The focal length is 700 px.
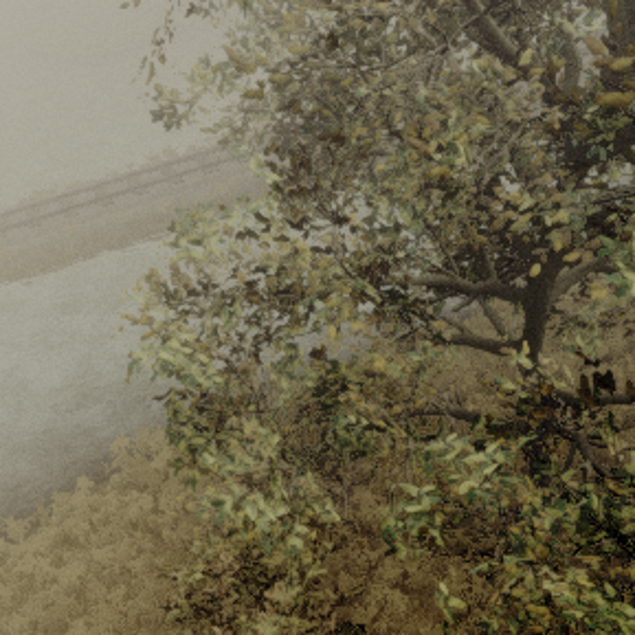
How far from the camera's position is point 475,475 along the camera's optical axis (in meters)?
7.73

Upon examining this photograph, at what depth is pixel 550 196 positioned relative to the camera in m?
9.16

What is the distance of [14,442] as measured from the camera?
53.3 feet

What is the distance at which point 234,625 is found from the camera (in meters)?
8.42

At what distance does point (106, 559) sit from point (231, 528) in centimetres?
568

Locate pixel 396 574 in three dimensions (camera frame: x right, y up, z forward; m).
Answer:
(1.26, -4.31, 11.90)

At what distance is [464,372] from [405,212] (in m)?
8.22

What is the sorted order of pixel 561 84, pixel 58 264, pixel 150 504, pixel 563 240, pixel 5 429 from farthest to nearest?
1. pixel 58 264
2. pixel 5 429
3. pixel 150 504
4. pixel 561 84
5. pixel 563 240

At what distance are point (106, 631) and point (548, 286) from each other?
8.66m

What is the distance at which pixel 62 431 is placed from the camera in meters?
16.4

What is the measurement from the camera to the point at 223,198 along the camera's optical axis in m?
26.3

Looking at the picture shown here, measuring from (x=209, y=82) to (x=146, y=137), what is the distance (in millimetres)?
25781

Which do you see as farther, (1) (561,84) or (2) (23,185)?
(2) (23,185)

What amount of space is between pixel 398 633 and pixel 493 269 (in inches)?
223

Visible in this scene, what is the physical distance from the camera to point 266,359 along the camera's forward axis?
713 inches

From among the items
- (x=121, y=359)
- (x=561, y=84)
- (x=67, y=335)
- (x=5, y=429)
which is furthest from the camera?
(x=67, y=335)

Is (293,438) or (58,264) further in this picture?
(58,264)

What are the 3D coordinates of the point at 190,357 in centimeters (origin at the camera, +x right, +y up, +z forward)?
(-158, -49, 848)

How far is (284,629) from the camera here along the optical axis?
27.5ft

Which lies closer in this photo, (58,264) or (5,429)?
(5,429)

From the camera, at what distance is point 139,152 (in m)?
33.9

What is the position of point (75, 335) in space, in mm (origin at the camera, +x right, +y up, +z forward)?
(-7305, -505, 20327)
